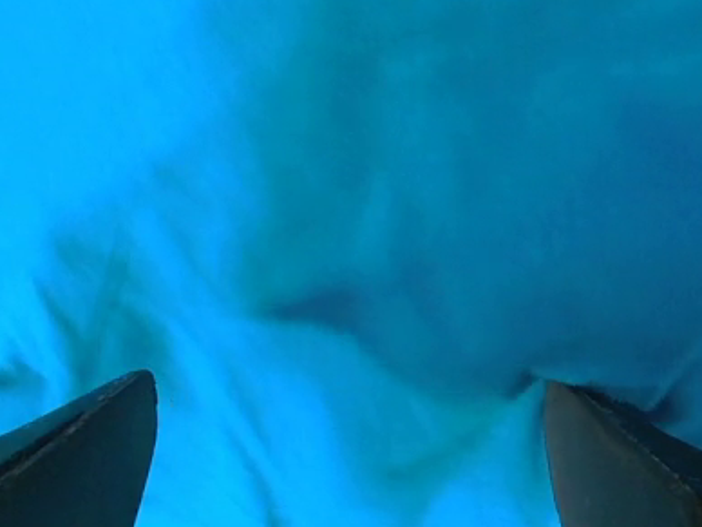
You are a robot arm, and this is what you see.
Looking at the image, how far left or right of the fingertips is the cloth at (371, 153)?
5 mm to the right
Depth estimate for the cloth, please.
135 mm
